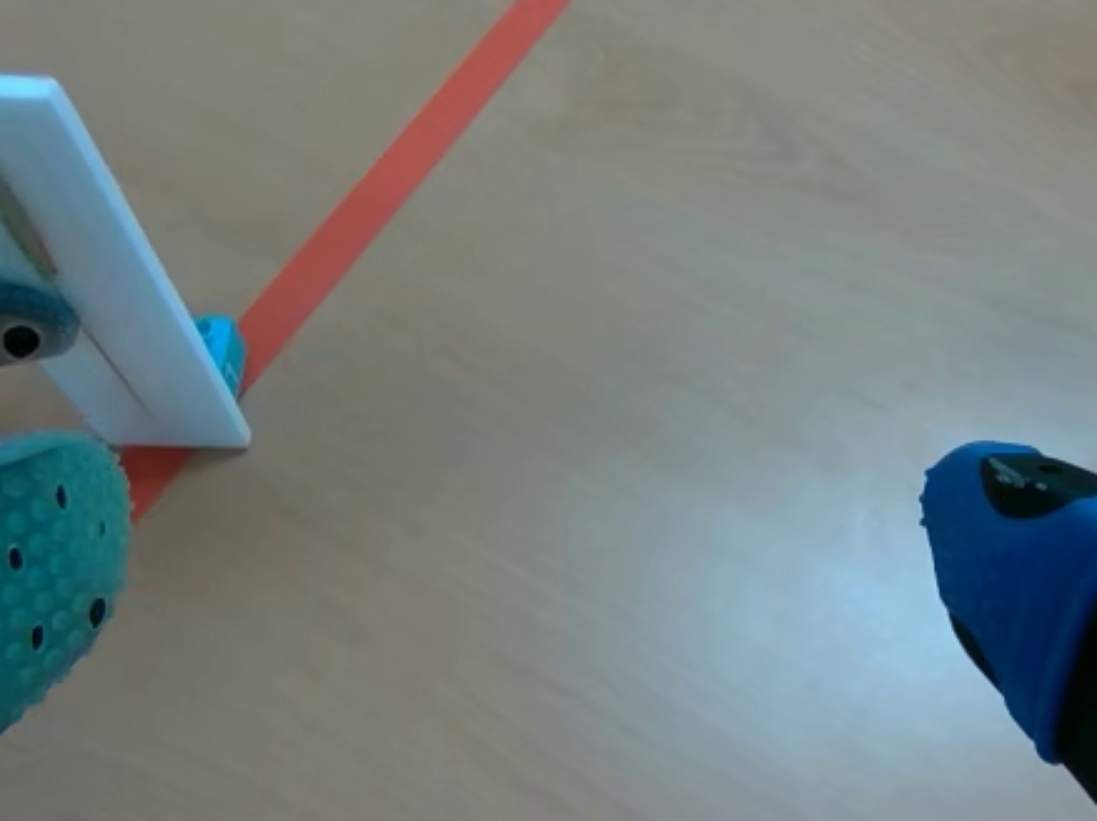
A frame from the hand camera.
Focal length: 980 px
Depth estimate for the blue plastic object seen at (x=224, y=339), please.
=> 32.6 centimetres
